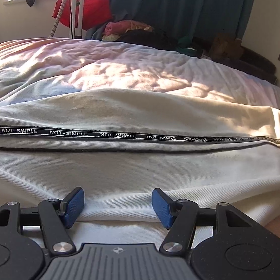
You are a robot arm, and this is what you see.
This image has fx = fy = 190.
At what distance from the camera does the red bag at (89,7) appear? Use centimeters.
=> ~104.0 centimeters
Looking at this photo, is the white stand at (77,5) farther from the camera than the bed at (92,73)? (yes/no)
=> Yes
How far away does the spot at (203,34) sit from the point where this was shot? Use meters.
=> ~1.639 meters
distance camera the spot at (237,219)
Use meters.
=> ~0.083 meters
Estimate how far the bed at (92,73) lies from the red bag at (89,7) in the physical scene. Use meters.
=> ~1.008 meters
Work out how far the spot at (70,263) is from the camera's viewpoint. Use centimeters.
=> ~4.8 centimeters
